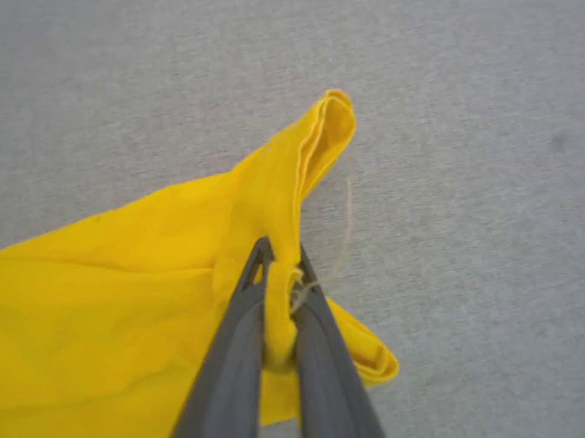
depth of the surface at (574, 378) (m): 0.15
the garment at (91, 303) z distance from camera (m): 0.13
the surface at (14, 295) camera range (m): 0.13
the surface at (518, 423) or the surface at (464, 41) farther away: surface at (464, 41)
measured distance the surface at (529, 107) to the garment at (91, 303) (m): 0.25
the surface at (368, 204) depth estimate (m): 0.16
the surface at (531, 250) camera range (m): 0.16
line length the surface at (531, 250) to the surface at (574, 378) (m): 0.06
